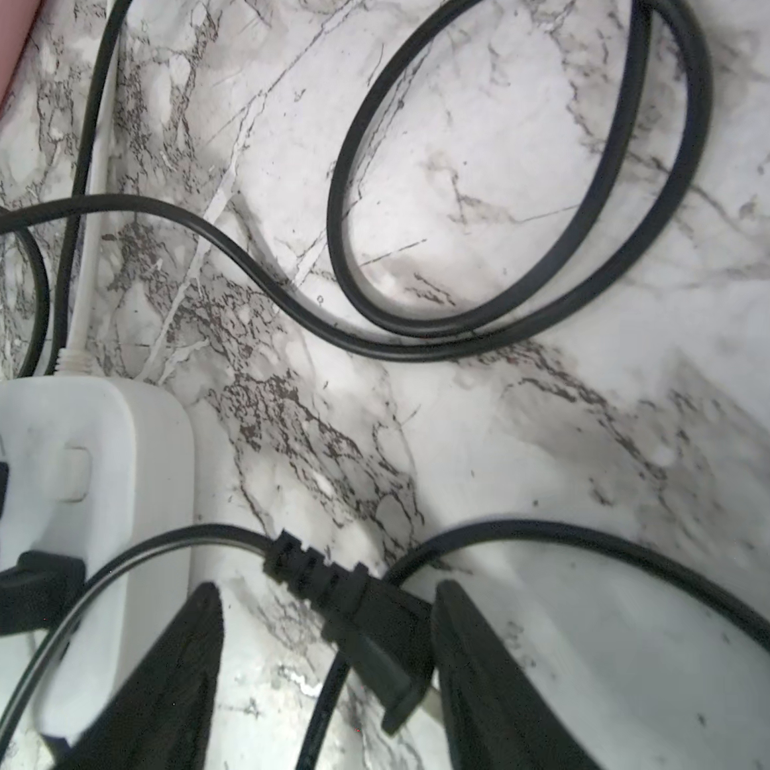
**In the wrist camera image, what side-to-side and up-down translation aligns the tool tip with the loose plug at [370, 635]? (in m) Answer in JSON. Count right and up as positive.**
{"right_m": 0.008, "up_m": -0.001}

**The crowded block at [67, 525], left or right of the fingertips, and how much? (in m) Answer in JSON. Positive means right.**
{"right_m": -0.079}

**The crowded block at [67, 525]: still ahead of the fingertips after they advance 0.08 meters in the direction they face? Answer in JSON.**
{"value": false}

